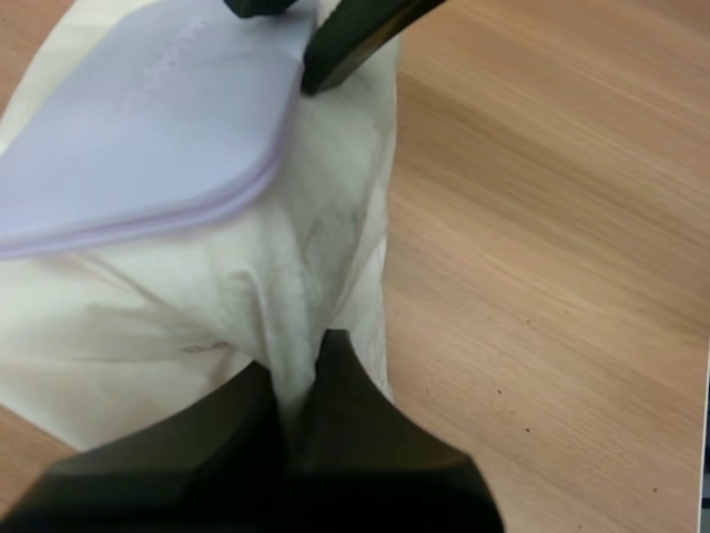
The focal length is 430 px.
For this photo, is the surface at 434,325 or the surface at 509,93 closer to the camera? surface at 434,325
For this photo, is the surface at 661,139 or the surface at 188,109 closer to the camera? surface at 188,109
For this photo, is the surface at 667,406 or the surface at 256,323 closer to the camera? surface at 256,323
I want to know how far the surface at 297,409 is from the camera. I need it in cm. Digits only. 9.4
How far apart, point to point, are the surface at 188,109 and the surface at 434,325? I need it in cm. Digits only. 12.0
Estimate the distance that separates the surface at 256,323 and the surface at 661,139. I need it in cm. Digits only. 28.2
